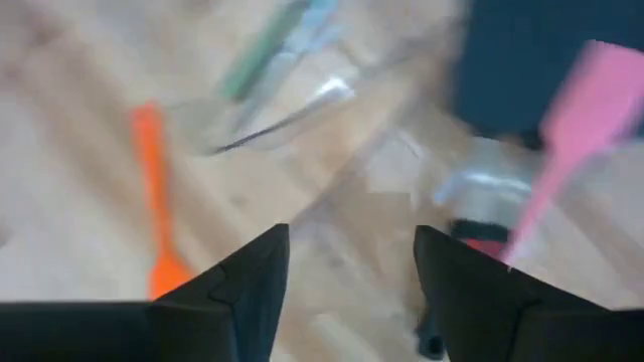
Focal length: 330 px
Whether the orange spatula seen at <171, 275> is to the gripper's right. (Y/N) N.
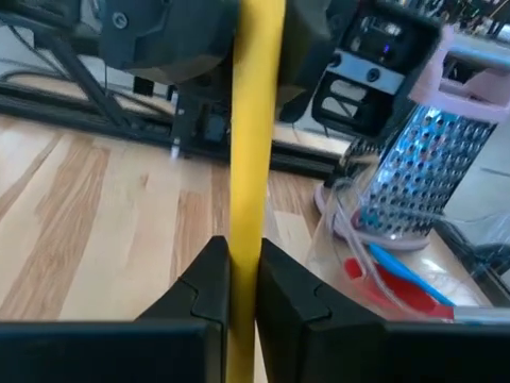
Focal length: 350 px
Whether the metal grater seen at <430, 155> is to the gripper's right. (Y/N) Y.
